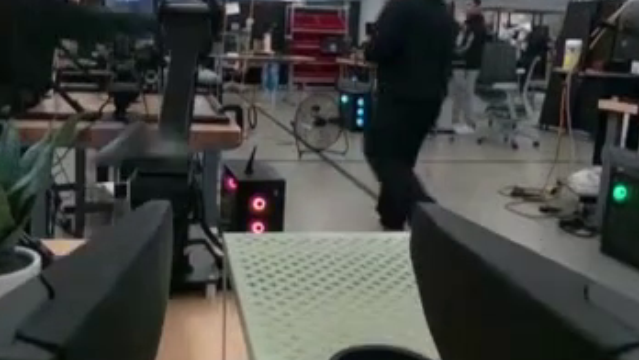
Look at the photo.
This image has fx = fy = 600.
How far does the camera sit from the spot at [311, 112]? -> About 5902 mm from the camera.
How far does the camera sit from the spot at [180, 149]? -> About 724 mm from the camera.
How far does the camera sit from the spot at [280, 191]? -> About 2861 mm from the camera.
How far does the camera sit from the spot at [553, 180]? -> About 5095 mm from the camera.
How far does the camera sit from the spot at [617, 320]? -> About 70 mm from the camera.
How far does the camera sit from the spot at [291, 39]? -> About 5573 mm from the camera.
